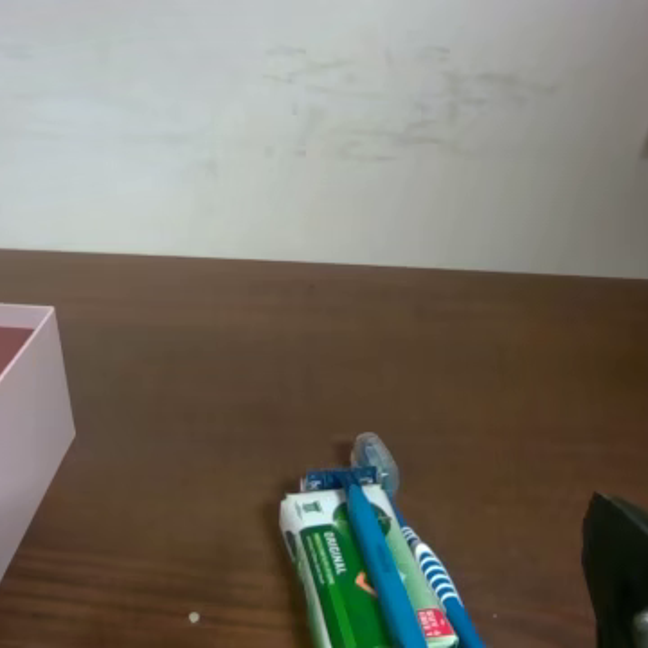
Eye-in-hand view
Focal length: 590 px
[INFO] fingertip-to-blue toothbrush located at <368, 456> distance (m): 0.248
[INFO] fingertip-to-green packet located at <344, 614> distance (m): 0.171
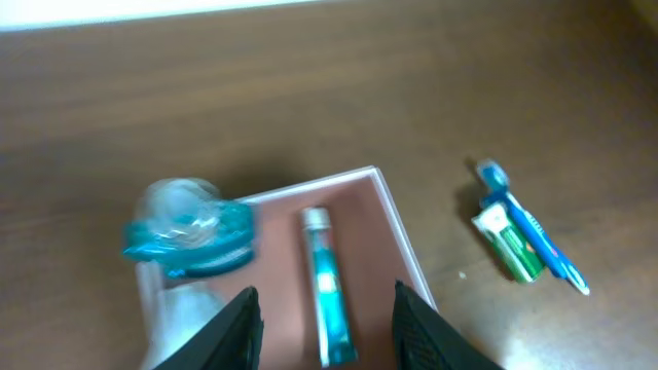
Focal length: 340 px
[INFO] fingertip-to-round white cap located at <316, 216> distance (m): 0.242
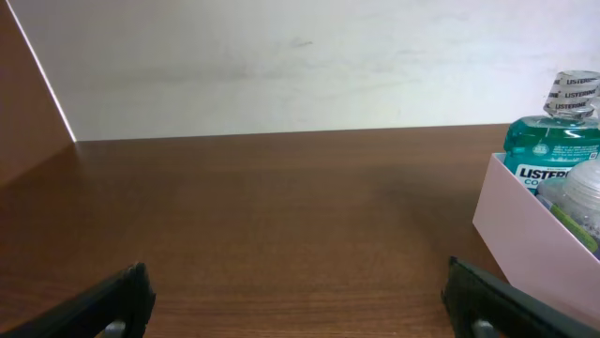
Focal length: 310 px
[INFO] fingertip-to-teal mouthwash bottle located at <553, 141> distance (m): 0.283
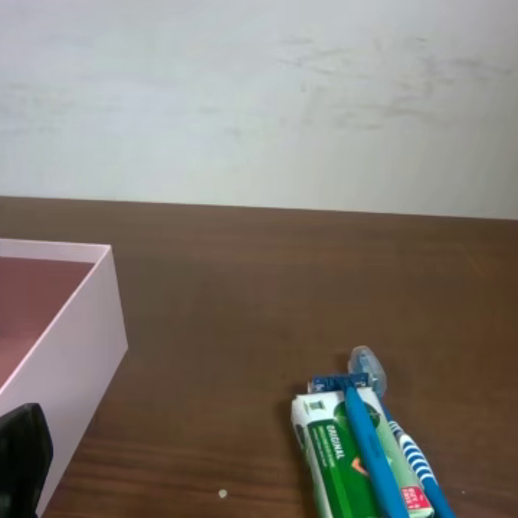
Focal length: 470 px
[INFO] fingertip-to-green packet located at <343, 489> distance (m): 0.171
